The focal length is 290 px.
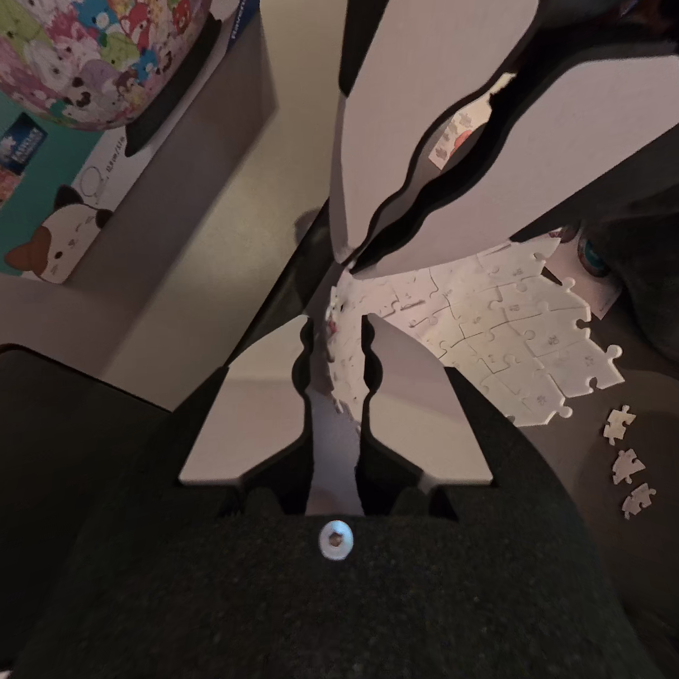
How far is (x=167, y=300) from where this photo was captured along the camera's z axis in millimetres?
160

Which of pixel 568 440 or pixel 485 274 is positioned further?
pixel 568 440

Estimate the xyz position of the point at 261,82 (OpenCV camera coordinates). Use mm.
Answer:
(-45, -150, 169)

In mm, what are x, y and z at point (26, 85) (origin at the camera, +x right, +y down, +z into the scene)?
(-90, -73, 84)

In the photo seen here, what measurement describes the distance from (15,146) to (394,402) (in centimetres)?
14.0

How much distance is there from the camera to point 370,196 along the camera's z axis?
3.44 inches

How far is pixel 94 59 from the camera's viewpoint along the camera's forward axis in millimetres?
97

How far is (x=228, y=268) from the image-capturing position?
0.552 feet

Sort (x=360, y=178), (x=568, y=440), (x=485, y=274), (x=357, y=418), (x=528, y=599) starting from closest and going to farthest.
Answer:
1. (x=528, y=599)
2. (x=360, y=178)
3. (x=357, y=418)
4. (x=485, y=274)
5. (x=568, y=440)

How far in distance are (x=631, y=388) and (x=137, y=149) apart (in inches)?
16.48

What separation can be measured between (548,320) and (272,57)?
219 millimetres

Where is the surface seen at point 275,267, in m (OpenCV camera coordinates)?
(-0.039, -0.043, 0.175)

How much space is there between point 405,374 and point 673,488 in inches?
15.94

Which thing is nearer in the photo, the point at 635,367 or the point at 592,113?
the point at 592,113

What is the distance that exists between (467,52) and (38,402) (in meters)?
0.22

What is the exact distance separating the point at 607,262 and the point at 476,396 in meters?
0.26

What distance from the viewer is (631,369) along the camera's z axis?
0.886 ft

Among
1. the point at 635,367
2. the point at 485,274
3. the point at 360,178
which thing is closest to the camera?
the point at 360,178

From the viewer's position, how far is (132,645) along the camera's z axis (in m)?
0.04

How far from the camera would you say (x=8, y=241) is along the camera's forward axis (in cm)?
10.5

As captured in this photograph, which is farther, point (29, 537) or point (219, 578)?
point (29, 537)

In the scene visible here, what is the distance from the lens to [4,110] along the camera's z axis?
0.08 meters

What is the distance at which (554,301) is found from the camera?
0.15m
